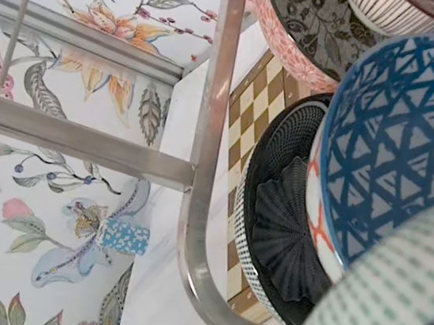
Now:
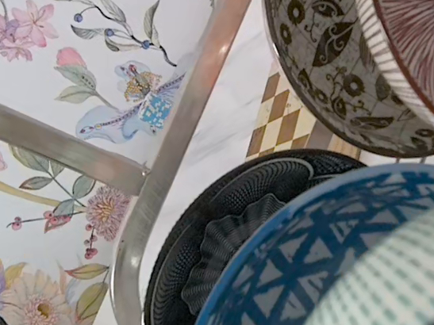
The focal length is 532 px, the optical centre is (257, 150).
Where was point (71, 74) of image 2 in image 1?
[19, 224]
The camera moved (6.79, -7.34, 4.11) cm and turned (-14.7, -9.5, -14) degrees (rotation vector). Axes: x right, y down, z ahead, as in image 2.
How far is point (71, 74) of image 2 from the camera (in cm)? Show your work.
In image 1: (19, 224)
Lens distortion: small, but non-square pixels can throw off triangulation
Depth by eye ≈ 80.5 cm
